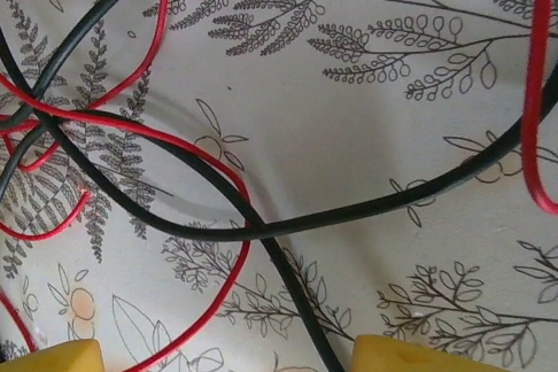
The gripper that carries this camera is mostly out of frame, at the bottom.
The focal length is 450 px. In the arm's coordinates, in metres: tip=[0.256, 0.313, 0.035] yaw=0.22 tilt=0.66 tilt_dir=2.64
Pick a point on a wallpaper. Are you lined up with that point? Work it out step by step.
Wallpaper: pixel (342, 56)
Going straight down, the gripper lands at: (269, 330)
Error right in the image ≈ 0.019 m
Error up in the image ≈ 0.063 m
Image right, in the arm's axes = (cos(yaw), sin(yaw)) = (cos(0.22), sin(0.22)) = (0.976, 0.218)
Image up, in the arm's axes = (-sin(yaw), cos(yaw)) = (-0.218, 0.976)
Move = error right · image right + error up · image up = 0.019 · (0.976, 0.218) + 0.063 · (-0.218, 0.976) = (0.005, 0.066) m
Target = tip + move = (0.256, 0.313) + (0.005, 0.066) = (0.261, 0.379) m
Distance to move = √(0.005² + 0.066²) = 0.066 m
Lined up (within 0.02 m)? 0.066 ≥ 0.02, so no
